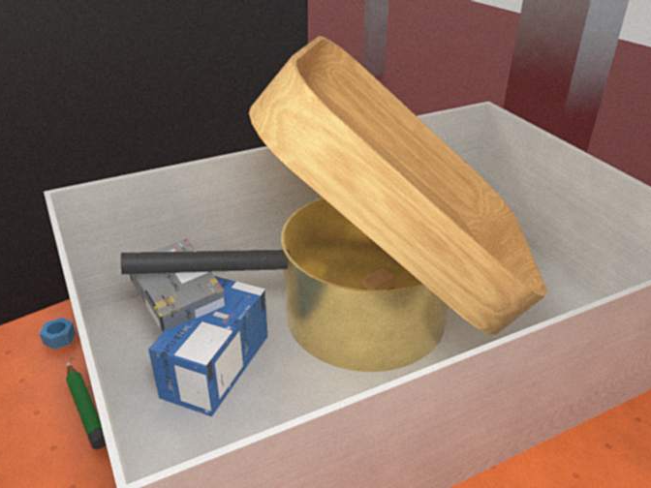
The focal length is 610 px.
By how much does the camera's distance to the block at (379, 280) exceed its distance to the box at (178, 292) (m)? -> 0.158m
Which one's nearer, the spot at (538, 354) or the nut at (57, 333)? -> the spot at (538, 354)
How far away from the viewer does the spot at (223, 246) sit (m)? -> 0.792m
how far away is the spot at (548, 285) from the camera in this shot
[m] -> 0.797m
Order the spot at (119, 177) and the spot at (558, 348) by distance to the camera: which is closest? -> the spot at (558, 348)
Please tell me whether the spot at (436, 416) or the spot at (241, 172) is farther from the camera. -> the spot at (241, 172)
